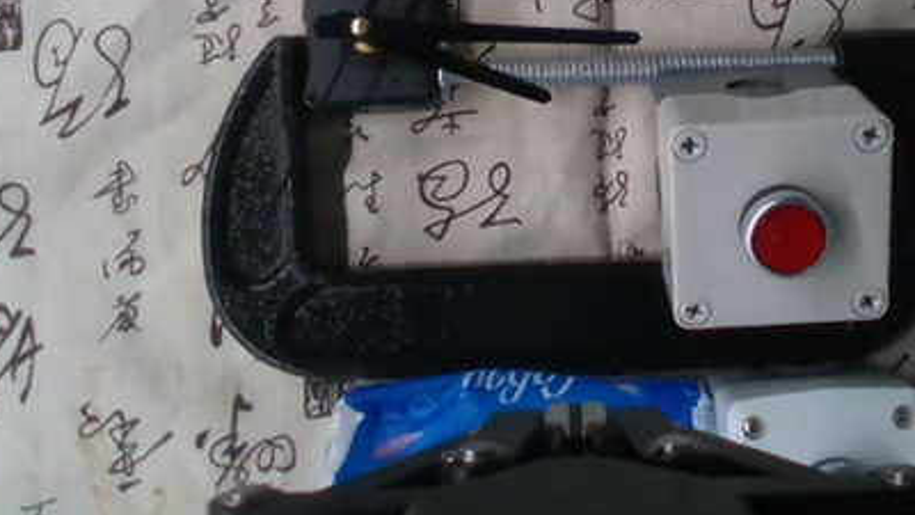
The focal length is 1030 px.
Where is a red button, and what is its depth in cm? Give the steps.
Position in the image: (788, 230)
Opposite edges: (751, 239), (826, 239)
Size in pixels = 826 − 751 = 75 px
Real size ≈ 2.3 cm
Depth = focal length × real size / size in pixels = 1030 × 2.3 / 75 = 31.6 cm
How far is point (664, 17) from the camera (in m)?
0.416
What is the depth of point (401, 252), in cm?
41.0
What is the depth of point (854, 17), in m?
0.416
